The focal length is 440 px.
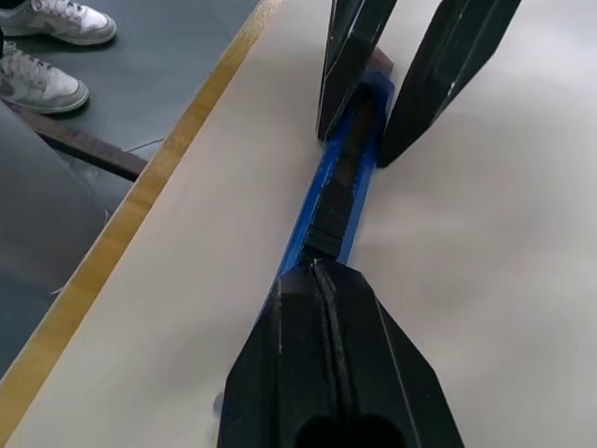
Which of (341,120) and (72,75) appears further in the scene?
(72,75)

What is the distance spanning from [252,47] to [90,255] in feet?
0.274

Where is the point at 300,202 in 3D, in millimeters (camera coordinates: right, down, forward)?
(0, -6, 117)

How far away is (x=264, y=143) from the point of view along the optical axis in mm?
126

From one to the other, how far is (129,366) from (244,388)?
4.1 centimetres

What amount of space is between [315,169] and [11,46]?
942 millimetres

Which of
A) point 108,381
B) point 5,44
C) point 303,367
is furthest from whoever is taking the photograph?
point 5,44

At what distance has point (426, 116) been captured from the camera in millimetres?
107

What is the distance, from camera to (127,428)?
0.086 meters

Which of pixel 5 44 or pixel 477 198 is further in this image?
pixel 5 44

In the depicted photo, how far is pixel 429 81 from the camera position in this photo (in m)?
0.104

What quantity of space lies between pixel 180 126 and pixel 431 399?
0.098 meters

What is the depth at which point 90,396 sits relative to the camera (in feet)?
0.287

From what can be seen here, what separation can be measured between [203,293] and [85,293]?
26 millimetres

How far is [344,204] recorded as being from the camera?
0.102 m

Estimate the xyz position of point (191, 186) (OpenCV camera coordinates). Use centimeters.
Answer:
(-2.8, -1.0, 11.5)

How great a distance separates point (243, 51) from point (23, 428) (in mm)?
118

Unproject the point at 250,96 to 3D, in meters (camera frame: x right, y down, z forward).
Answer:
(-0.015, -0.039, 0.133)

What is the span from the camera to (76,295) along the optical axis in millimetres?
97

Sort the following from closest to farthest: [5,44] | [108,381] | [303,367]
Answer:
[303,367]
[108,381]
[5,44]

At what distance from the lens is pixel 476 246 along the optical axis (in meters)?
0.114

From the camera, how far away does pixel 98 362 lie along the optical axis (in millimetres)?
91

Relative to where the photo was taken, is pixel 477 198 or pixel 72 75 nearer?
pixel 477 198
